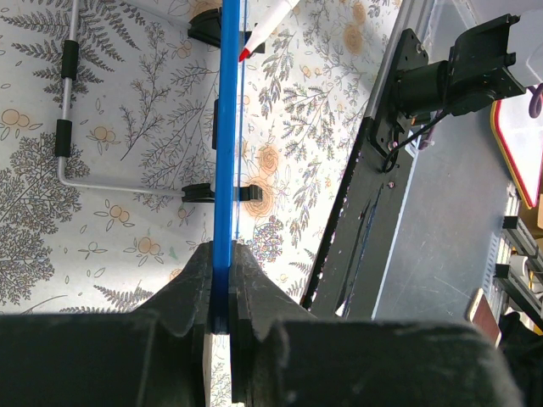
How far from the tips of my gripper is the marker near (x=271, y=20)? I'd put it at 0.117 metres.
